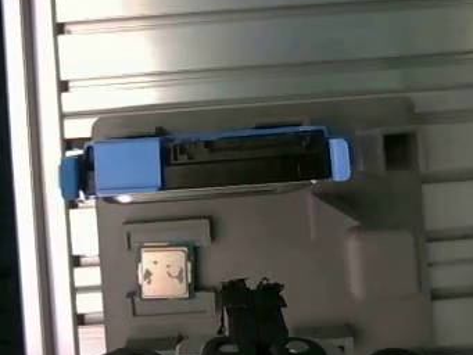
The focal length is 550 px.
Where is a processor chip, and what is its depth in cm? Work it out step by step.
Position in the image: (165, 264)
Opposite edges: (165, 246), (165, 298)
Size in the image = 298 − 246 = 52 px
True size ≈ 3.4 cm
Depth = focal length × true size / size in the image = 550 × 3.4 / 52 = 36.0 cm
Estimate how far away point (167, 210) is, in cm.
36.1
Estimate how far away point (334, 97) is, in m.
0.372
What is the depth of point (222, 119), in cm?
36.7
